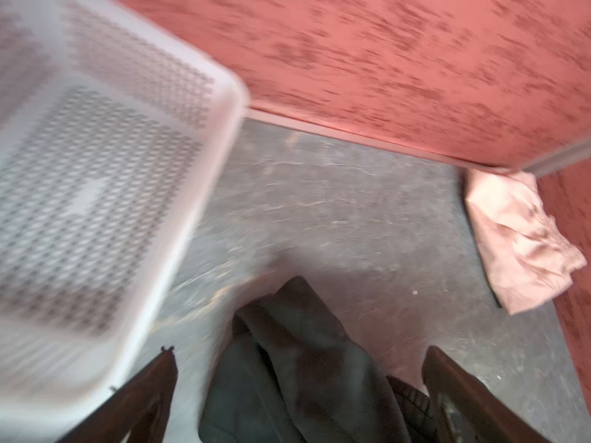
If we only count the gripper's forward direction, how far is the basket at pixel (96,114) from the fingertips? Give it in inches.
11.7
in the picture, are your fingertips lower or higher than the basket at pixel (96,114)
lower
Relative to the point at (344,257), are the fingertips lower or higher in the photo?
lower
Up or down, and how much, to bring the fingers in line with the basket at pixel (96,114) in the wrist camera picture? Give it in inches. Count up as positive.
2.2
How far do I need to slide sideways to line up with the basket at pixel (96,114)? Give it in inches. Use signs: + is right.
-10.4
